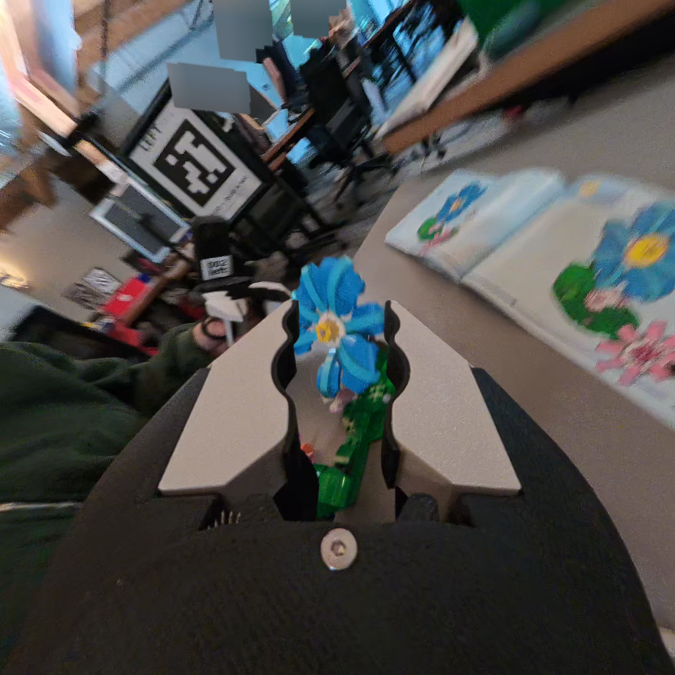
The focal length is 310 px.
Prompt: What's the distance to the spot at pixel x=471, y=278 from the camera position?
Response: Roughly 27.7 cm.

Prompt: Between the spot at pixel x=146, y=222 and the spot at pixel x=608, y=175, which is further from where the shot was taken?
Response: That would be the spot at pixel x=146, y=222.

Prompt: Is the spot at pixel x=443, y=367 nearer the camera than the spot at pixel x=192, y=312 is? Write 1 for yes and 0 for no.
Response: 1

Prompt: Estimate the distance from the camera to the spot at pixel x=436, y=323.
Response: Estimated at 29.3 cm.

